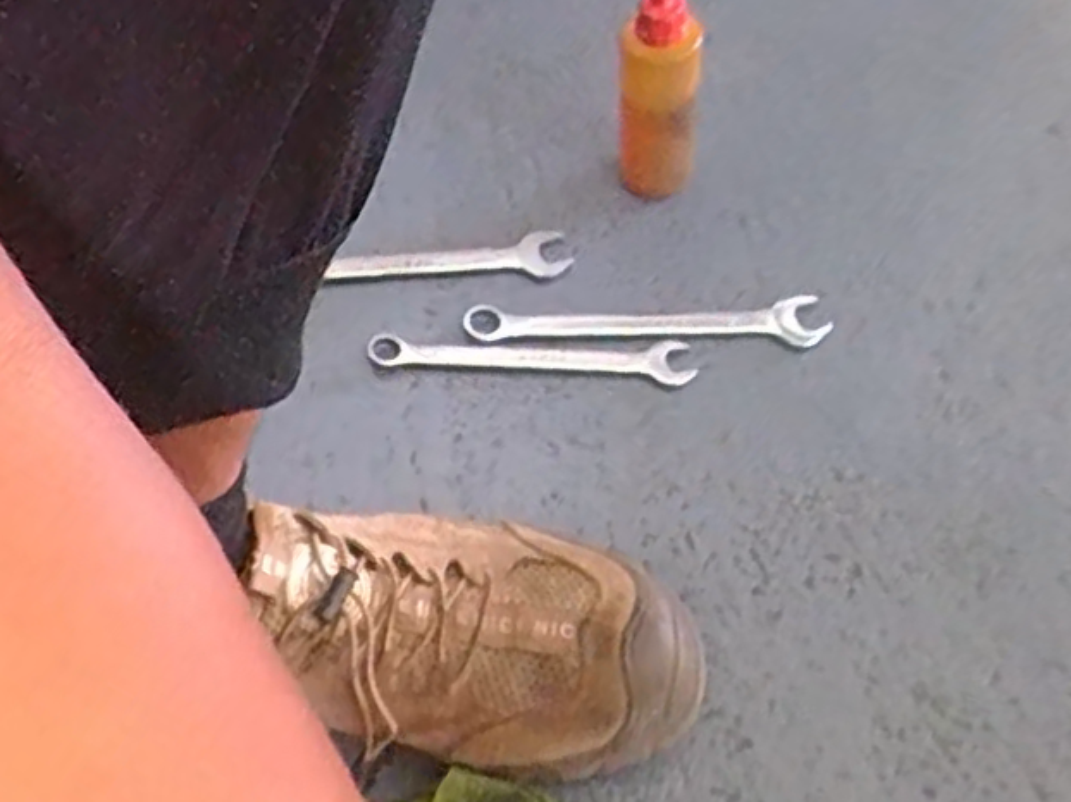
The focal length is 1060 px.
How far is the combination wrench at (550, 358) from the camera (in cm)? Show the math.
Opposite edges: (369, 360), (697, 368)
Real size across the line of sight ≈ 18.2 cm
Size in the image = √((697 - 369)² + (368 - 360)²) = 328 px
Depth = focal length × real size / size in the image = 1060 × 18.2 / 328 = 58.8 cm
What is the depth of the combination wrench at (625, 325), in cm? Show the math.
Opposite edges: (461, 323), (831, 323)
Real size across the line of sight ≈ 20.9 cm
Size in the image = 831 - 461 = 370 px
Depth = focal length × real size / size in the image = 1060 × 20.9 / 370 = 59.9 cm
